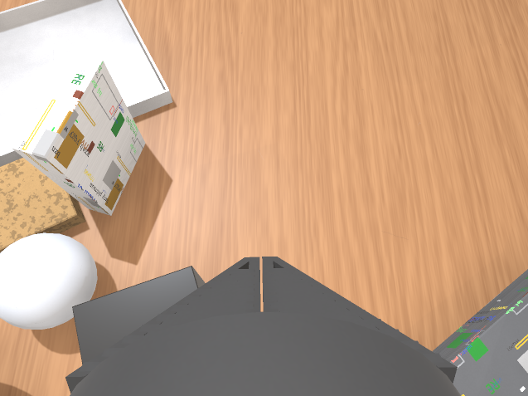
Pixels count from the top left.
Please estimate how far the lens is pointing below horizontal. 69 degrees
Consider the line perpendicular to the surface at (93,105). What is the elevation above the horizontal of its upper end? 0 degrees
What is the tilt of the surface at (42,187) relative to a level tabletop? 0 degrees
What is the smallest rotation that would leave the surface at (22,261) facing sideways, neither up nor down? 78 degrees
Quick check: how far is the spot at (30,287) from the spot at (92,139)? 3.4 in
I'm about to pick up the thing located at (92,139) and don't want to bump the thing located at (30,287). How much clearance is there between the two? 1.0 in
